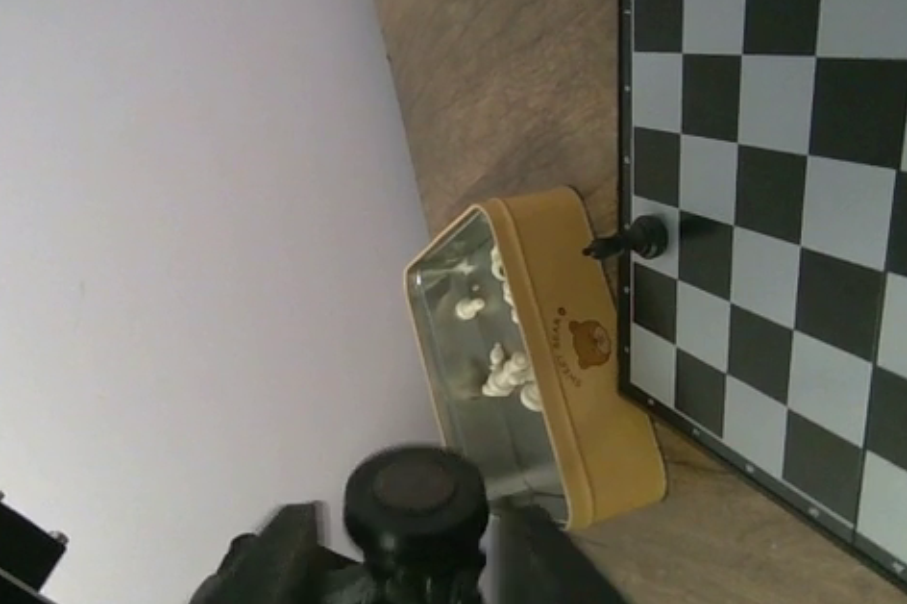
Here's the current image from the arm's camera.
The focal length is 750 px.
L/R of the tan tray at (x=571, y=364) w.r.t. gripper:
right
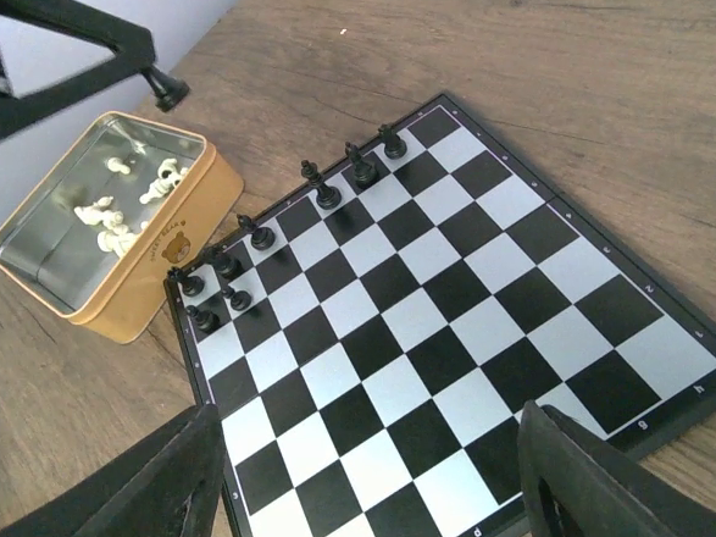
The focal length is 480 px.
L/R of the tan tin at (x=170, y=244) w.r.t. gripper:
left
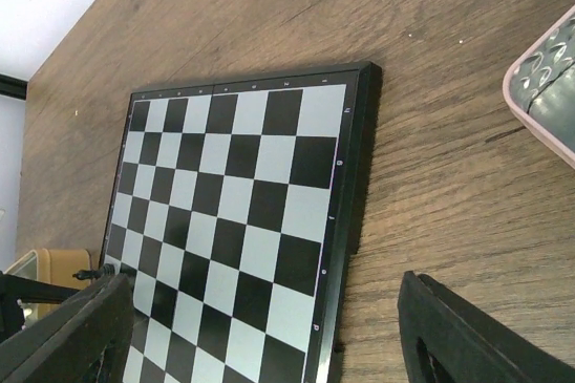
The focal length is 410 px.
L/R of the pink tray at (x=565, y=90) w.r.t. gripper:
right
